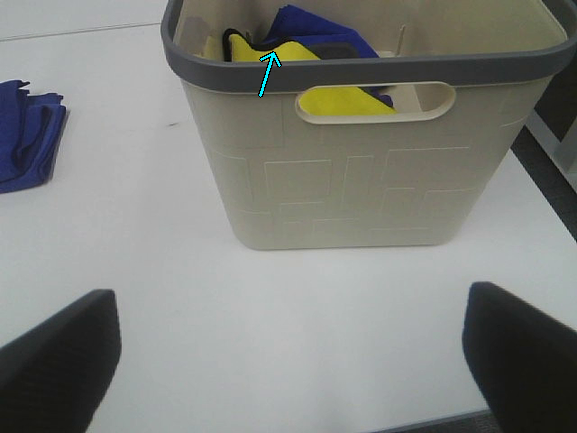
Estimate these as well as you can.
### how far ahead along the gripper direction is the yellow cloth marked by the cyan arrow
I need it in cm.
41.5

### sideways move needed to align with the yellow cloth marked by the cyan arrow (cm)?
left by 0.8

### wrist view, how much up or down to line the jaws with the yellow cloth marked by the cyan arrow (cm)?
up by 4.6

